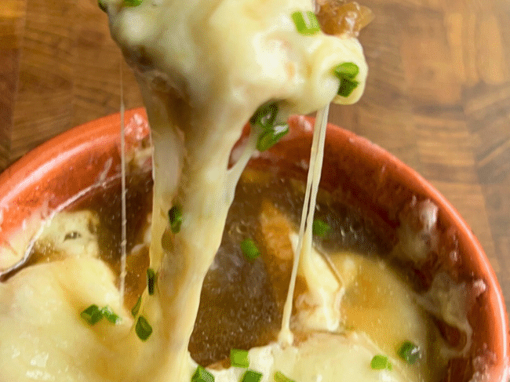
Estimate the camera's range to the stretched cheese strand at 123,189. about 22.1 centimeters
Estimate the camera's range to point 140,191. about 23.5 centimeters
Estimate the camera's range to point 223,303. about 22.3 centimeters
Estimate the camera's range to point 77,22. about 27.5 centimeters
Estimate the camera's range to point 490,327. about 20.4 centimeters
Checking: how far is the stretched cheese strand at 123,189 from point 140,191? about 1.4 centimeters
